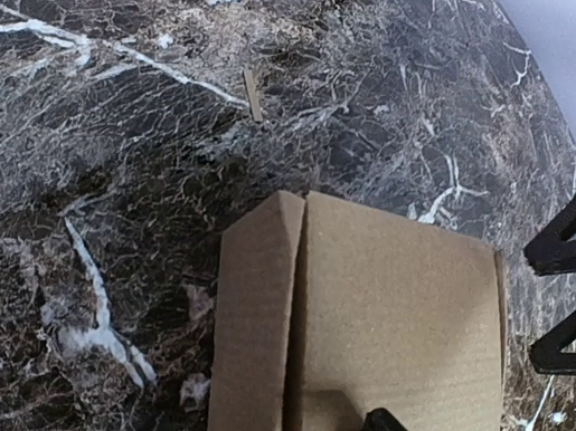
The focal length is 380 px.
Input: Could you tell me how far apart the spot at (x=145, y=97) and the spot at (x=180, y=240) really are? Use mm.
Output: 67 millimeters
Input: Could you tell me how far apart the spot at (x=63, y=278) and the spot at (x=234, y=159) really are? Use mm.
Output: 90 millimeters
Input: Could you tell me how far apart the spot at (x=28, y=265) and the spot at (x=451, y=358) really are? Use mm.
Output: 156 millimeters
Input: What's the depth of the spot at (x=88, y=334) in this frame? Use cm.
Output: 12.4 centimeters
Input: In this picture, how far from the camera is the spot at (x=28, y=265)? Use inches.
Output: 4.6 inches
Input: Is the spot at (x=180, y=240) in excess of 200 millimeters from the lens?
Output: no
